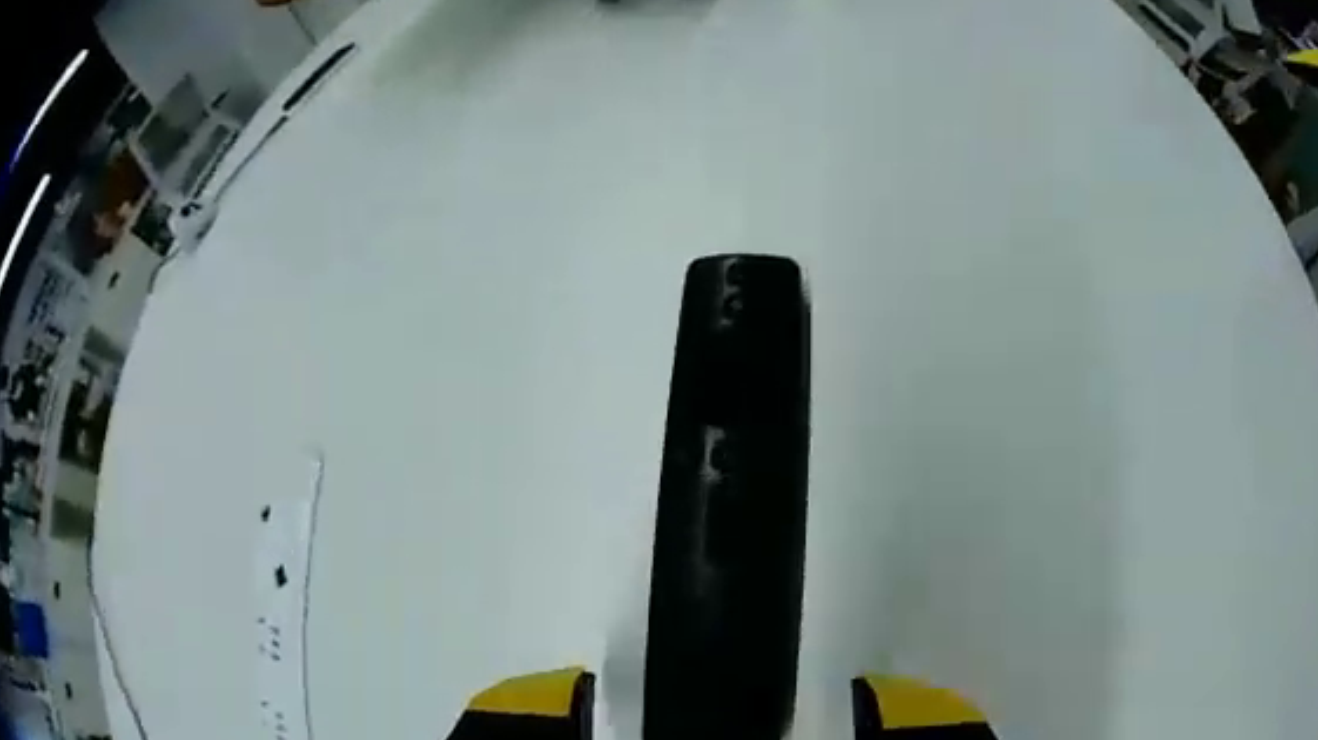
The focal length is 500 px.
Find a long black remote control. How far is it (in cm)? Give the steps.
Location: (729, 508)
Edge pixels: (658, 505), (806, 517)
Span in pixels = √((806 − 658)² + (517 − 505)²) = 148 px
True span ≈ 3.8 cm
Distance = focal length × true span ÷ span in pixels = 500 × 3.8 ÷ 148 = 12.8 cm
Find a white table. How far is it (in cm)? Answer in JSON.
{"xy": [1060, 433], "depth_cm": 15.0}
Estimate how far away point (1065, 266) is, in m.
0.169
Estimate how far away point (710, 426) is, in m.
0.130
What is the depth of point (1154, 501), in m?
0.139
